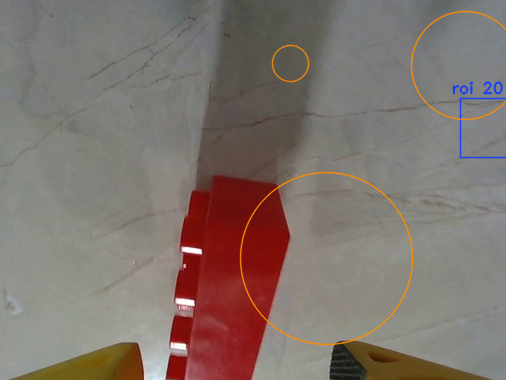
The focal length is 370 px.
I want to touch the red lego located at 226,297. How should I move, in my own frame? Left 0.3 centimetres / up 1.7 centimetres / forward 0.4 centimetres.
